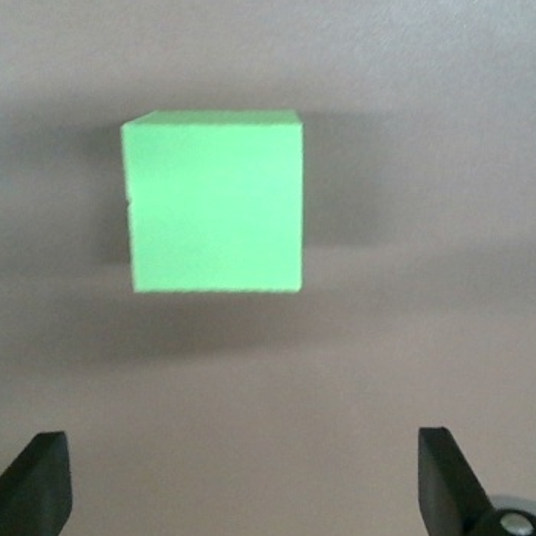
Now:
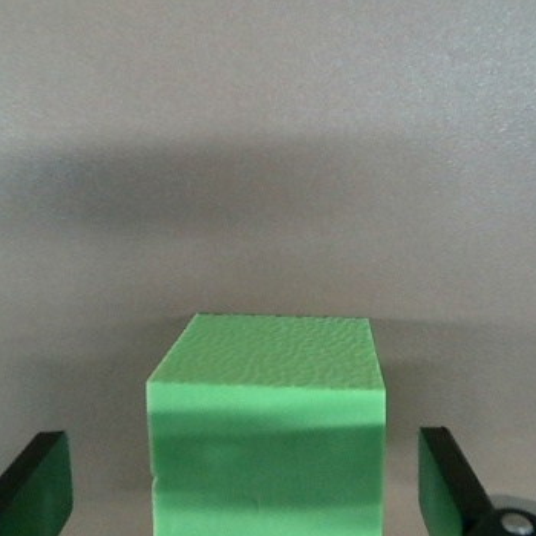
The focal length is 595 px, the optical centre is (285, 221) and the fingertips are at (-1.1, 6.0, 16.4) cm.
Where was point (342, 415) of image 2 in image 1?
[272, 143]
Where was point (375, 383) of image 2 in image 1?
[294, 120]
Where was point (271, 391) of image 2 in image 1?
[217, 128]
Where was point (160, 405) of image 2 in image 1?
[133, 139]
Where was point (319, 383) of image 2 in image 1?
[255, 122]
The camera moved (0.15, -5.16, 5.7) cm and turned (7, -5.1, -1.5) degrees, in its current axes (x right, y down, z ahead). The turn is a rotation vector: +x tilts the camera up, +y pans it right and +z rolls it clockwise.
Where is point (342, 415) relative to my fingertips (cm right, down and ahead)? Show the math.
Same point in image 1: (272, 143)
Lens distortion: small
Without the rotation = (272, 143) rotated by (-7, 5.1, 1.5) degrees = (326, 216)
Disparity in y = 216 - 415 = -199 px
Pixels from centre = 216 - 221 = -5 px
Depth = (focal length * move down - pixels from centre * move ahead) / disparity = (595 * (-5.16) - (-5) * 5.7) / (-199) = (-3070.2 - (-28.5)) / (-199) = -3041.7 / (-199) = 15.3 cm
Right of the camera = (x - centre x) * depth / focal length = (342 - 285) * 15.3 / 595 = 1.5 cm
Down from the camera = (y - centre y) * depth / focal length = (415 - 221) * 15.3 / 595 = 5.0 cm
Offset = (right, down, depth) - fingertips = (1.5, 5.0, 15.3) - (-1.1, 6.0, 16.4) = (2.6, -1.0, -1.1) cm
Between the fingers? maybe
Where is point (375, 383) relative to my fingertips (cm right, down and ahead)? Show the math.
Same point in image 1: (294, 120)
Lens distortion: small
Without the rotation = (294, 120) rotated by (-7, 5.1, 1.5) degrees = (348, 194)
Disparity in y = 194 - 383 = -189 px
Pixels from centre = 194 - 221 = -27 px
Depth = (focal length * move down - pixels from centre * move ahead) / disparity = (595 * (-5.16) - (-27) * 5.7) / (-189) = (-3070.2 - (-153.9)) / (-189) = -2916.3 / (-189) = 15.4 cm
Right of the camera = (x - centre x) * depth / focal length = (375 - 285) * 15.4 / 595 = 2.3 cm
Down from the camera = (y - centre y) * depth / focal length = (383 - 221) * 15.4 / 595 = 4.2 cm
Offset = (right, down, depth) - fingertips = (2.3, 4.2, 15.4) - (-1.1, 6.0, 16.4) = (3.4, -1.8, -1.0) cm
Between the fingers? no
